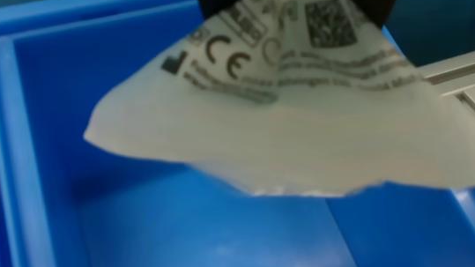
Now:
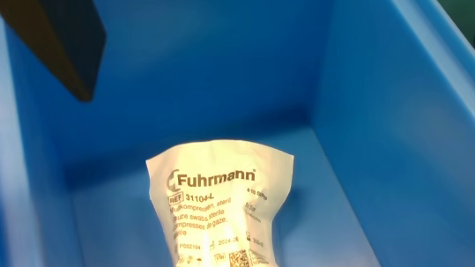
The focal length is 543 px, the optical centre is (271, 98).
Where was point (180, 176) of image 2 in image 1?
moved
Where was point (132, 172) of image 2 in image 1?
[133, 184]
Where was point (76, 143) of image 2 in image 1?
[82, 161]
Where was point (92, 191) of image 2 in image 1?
[97, 203]
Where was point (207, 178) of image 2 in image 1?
moved
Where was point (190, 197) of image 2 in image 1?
moved
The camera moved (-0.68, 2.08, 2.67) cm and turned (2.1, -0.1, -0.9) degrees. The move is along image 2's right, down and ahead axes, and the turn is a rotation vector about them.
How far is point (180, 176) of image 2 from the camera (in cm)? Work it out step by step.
Match in image 1: it moved, so can't triangulate
Depth: about 22.0 cm
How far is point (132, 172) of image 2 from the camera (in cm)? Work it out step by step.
Match in image 1: (133, 184)
Lens distortion: small
Without the rotation = (133, 184) rotated by (-2.1, 0.1, 0.9) degrees = (132, 202)
Disparity in y = 202 - 172 = 30 px
Pixels from centre = 202 - 98 = 104 px
Depth = (focal length * move down - pixels from centre * move ahead) / disparity = (543 * 2.08 - 104 * 2.67) / 30 = (1129.44 - 277.68) / 30 = 851.76 / 30 = 28.4 cm
